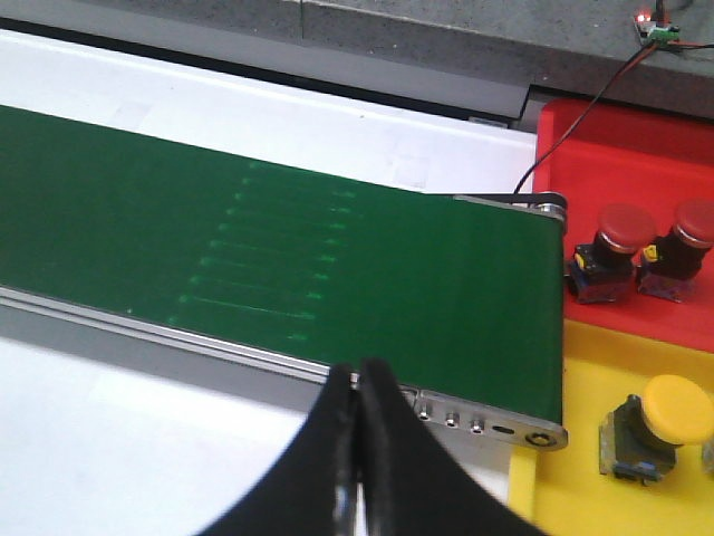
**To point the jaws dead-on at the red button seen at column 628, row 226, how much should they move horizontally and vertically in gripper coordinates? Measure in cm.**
Move 17.8 centimetres right and 4.0 centimetres down.

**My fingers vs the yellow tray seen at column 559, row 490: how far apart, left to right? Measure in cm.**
It comes to 12.0 centimetres right.

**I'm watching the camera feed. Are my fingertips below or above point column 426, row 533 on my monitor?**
The fingertips appear above point column 426, row 533 in the image.

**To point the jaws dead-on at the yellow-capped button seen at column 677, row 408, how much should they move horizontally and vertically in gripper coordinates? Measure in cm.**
You'd move 16.5 centimetres right and 10.5 centimetres down.

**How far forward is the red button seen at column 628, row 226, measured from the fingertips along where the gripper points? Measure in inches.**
10.0 inches forward.

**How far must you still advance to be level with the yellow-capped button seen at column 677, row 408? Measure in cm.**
14.7 centimetres along the approach axis.

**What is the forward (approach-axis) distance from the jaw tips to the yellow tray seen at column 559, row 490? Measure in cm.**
That'd be 16.7 centimetres.

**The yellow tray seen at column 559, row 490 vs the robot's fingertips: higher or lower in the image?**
The yellow tray seen at column 559, row 490 is lower in the image.

